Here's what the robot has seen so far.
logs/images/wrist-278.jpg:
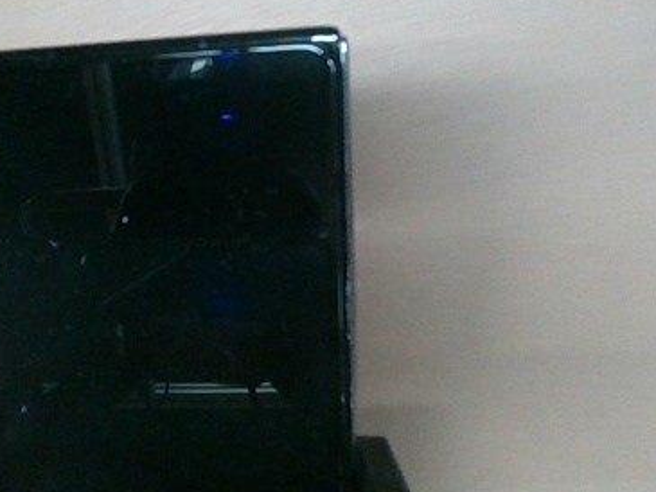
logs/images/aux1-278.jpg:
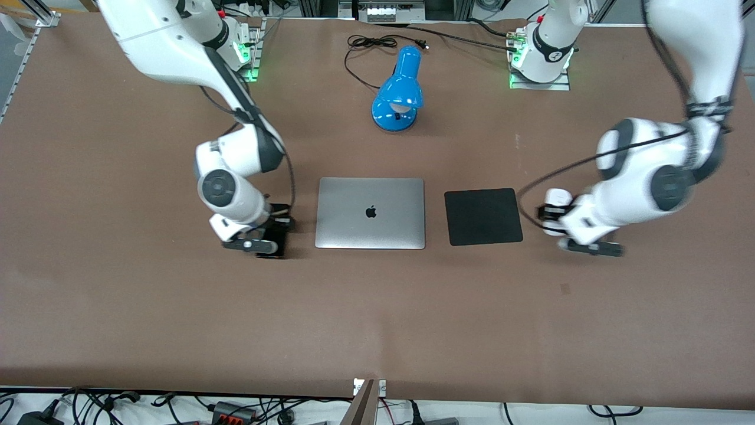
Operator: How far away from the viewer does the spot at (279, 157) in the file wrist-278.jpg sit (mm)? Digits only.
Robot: 118
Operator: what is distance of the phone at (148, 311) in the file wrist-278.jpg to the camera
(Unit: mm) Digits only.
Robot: 125
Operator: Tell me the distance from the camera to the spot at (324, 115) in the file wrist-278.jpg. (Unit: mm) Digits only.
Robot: 117
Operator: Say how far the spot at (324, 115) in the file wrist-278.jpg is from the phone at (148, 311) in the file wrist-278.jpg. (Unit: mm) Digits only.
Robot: 47
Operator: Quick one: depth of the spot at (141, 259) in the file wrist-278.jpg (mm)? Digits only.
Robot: 121
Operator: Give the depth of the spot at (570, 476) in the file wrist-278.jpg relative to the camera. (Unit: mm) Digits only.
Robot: 190
